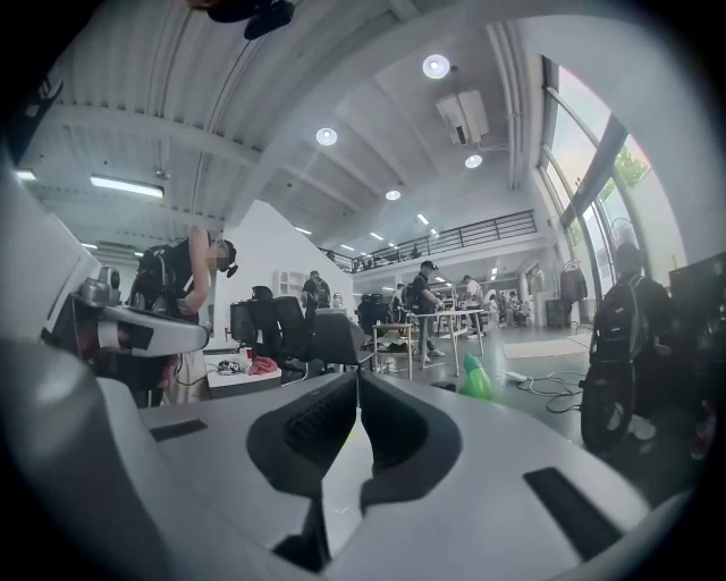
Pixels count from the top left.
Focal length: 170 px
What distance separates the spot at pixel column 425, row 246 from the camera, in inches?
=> 241.0
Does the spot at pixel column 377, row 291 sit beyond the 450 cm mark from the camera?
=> Yes.
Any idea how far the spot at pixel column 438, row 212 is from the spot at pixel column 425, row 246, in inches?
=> 53.8
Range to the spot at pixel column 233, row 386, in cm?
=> 67.8
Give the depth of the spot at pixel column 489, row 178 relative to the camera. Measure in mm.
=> 4353
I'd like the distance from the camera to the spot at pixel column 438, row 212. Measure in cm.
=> 574.9
